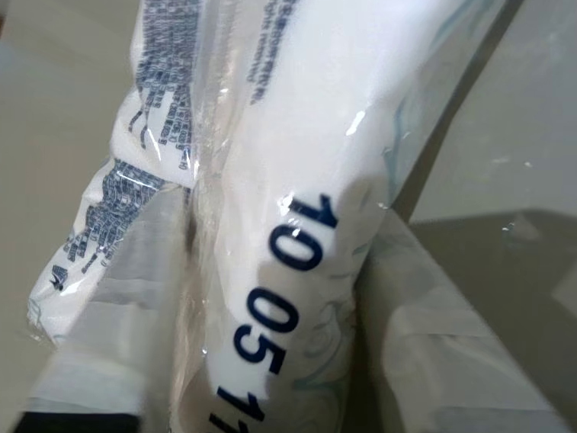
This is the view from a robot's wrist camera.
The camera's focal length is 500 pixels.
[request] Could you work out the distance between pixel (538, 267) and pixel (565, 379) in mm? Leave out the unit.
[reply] 25
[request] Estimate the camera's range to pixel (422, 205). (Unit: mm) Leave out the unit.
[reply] 137
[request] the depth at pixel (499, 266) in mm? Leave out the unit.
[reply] 125
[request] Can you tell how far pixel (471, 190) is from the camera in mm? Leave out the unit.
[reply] 131
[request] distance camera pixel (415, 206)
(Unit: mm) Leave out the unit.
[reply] 137
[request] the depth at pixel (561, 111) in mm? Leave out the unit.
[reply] 124
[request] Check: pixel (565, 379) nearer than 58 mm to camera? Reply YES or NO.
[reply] NO
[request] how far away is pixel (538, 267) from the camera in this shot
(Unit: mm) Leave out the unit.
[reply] 121
